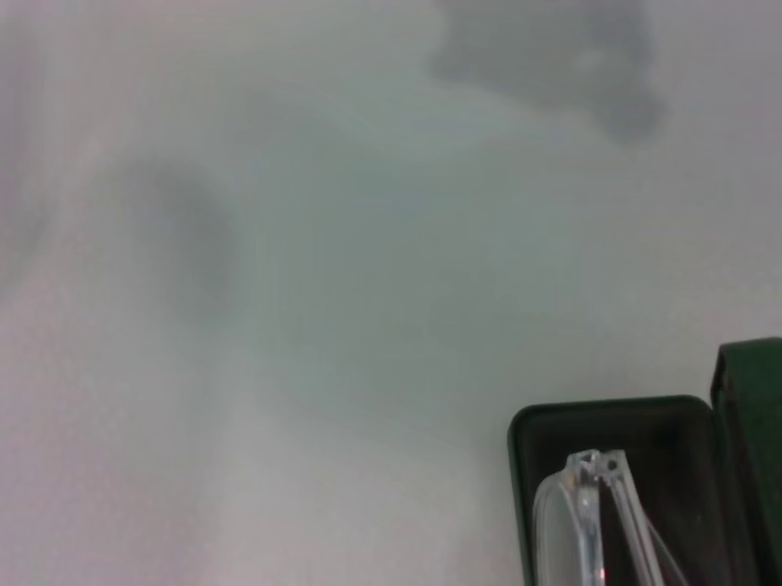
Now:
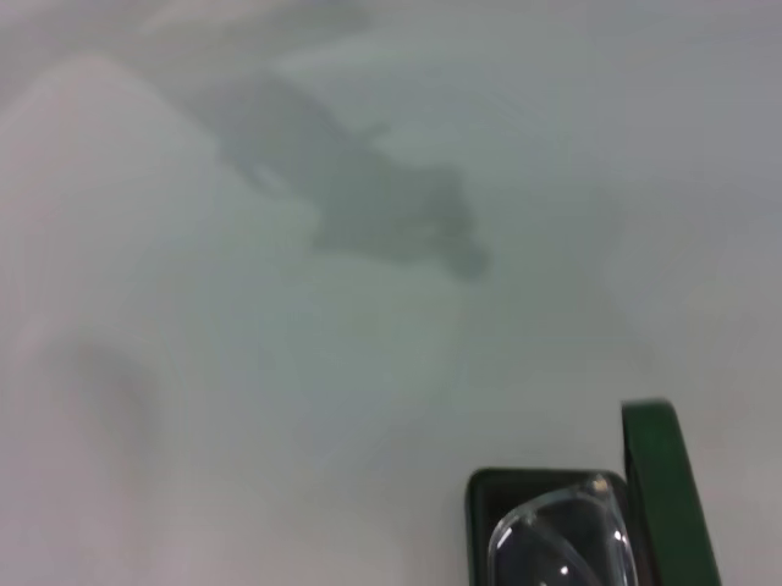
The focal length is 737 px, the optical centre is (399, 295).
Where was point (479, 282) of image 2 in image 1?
[640, 161]
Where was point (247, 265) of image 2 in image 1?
[347, 107]
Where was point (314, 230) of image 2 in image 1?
[435, 67]
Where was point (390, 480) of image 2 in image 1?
[488, 404]
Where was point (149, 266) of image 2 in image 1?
[232, 96]
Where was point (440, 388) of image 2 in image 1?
[566, 297]
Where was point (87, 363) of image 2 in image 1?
[153, 210]
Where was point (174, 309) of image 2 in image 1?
[256, 155]
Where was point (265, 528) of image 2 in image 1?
[336, 438]
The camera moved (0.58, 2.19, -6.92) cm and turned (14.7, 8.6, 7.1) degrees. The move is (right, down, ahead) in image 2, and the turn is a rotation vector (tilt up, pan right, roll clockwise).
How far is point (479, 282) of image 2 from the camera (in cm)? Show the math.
Same point in image 1: (640, 161)
Lens distortion: small
With the camera's turn undone = (640, 161) rotated by (-14.7, -8.6, -7.1) degrees = (513, 332)
Disparity in y = 332 − 282 = 50 px
Pixels from centre = 332 − 295 = 37 px
Depth = (focal length × move down − pixels from centre × move ahead) / disparity = (737 × 2.19 − 37 × (-6.92)) / 50 = (1614.03 − (-256.04)) / 50 = 1870.07 / 50 = 37.4 cm
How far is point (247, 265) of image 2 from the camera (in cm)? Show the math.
Same point in image 1: (347, 107)
Lens distortion: small
With the camera's turn undone = (347, 107) rotated by (-14.7, -8.6, -7.1) degrees = (226, 312)
Disparity in y = 312 − 265 = 47 px
Pixels from centre = 312 − 295 = 17 px
Depth = (focal length × move down − pixels from centre × move ahead) / disparity = (737 × 2.19 − 17 × (-6.92)) / 47 = (1614.03 − (-117.64)) / 47 = 1731.67 / 47 = 36.8 cm
